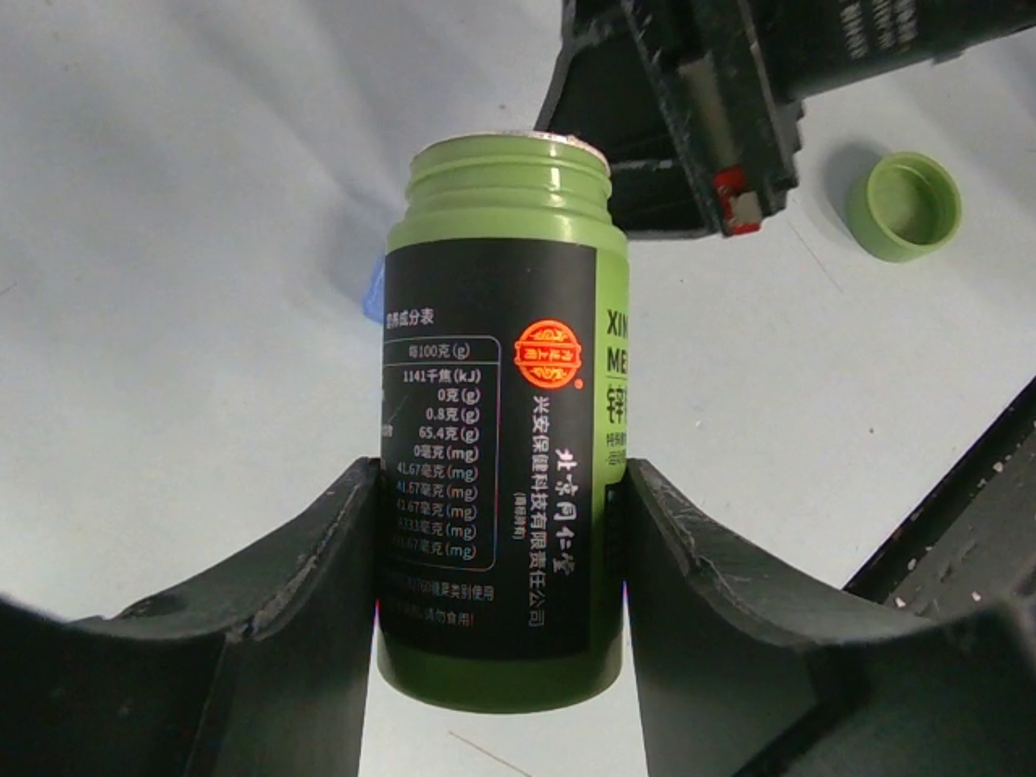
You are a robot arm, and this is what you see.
[request] How wide is the green pill bottle, for grasping purposes?
A: 4.5 centimetres B: 7.1 centimetres C: 2.9 centimetres
[reply] A
[request] The green pill bottle length?
A: 18.0 centimetres B: 10.0 centimetres
[reply] B
